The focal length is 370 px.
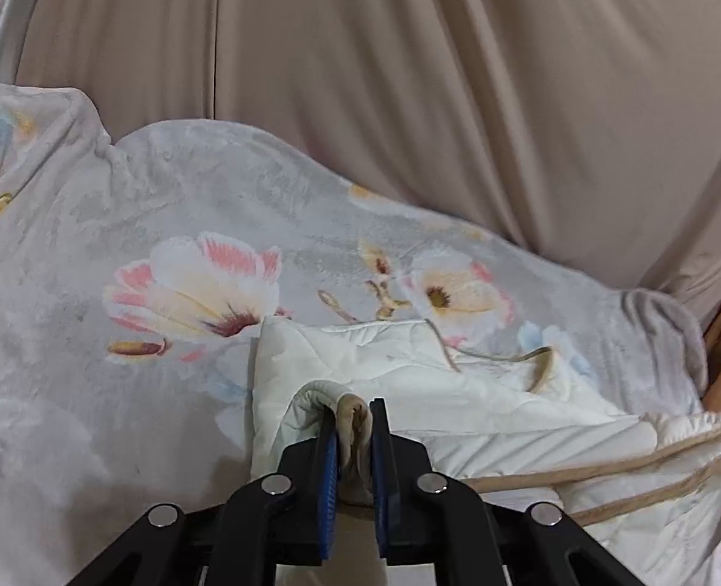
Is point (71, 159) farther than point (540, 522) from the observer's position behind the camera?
Yes

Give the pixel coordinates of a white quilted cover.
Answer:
[450,400]

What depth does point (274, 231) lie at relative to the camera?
1.510 feet

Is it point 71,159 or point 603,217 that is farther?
point 603,217

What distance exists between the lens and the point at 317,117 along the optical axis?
53.3cm

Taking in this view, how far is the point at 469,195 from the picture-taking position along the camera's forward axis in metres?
0.62

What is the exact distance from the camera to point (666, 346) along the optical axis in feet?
1.94

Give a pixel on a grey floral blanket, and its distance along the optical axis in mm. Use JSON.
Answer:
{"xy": [70, 297], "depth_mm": 284}

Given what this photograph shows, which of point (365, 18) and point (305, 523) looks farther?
point (365, 18)

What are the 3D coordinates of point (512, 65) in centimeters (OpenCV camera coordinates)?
(22.0, -33.2, 43.4)

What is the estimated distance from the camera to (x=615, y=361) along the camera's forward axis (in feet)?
1.77

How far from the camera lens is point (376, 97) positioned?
1.643ft

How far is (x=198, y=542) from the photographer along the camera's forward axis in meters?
0.06

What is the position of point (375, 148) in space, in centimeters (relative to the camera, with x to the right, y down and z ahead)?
(2.5, -23.2, 56.8)

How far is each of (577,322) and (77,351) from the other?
712 mm

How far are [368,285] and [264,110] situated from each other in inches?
13.00

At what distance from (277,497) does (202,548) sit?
0.02m

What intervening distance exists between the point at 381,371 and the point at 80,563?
27.1 cm

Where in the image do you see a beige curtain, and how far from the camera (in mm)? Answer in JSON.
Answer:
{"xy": [415, 73], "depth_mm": 466}

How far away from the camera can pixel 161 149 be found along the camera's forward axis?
44.7 centimetres
